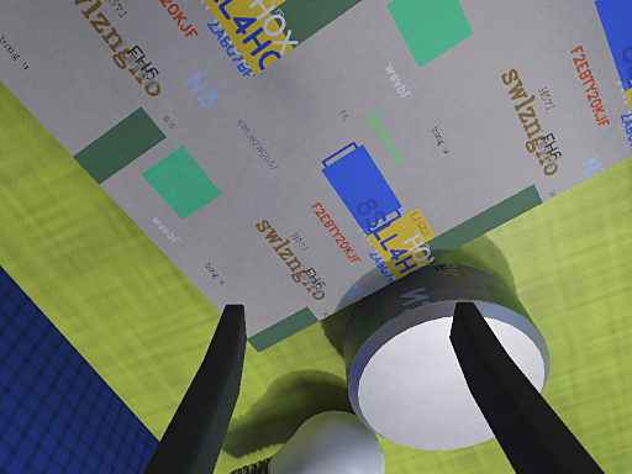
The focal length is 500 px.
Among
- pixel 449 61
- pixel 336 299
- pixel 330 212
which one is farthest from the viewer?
pixel 336 299

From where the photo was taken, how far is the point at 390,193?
186mm

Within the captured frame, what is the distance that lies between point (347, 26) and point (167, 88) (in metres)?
0.063

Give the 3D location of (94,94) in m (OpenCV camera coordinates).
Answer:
(-0.074, -0.048, 0.166)

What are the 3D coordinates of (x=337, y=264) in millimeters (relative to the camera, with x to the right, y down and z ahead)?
(9, 11, 202)

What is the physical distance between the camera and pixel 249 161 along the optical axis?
0.179 meters

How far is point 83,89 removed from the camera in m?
0.165

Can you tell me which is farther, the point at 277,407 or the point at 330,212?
the point at 277,407

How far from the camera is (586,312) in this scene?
0.233 m

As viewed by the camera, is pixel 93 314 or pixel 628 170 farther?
pixel 93 314

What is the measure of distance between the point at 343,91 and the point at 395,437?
0.150 m

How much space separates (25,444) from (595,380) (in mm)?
590

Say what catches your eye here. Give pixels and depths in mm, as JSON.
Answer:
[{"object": "book", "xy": [322, 128], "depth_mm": 174}, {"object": "can", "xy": [421, 361], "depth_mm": 198}]

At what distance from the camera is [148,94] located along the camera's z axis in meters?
0.166

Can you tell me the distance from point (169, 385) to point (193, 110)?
14.6 centimetres

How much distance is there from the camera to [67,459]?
0.613m

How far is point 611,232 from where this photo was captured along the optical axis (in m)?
0.212

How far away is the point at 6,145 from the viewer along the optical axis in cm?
18.6
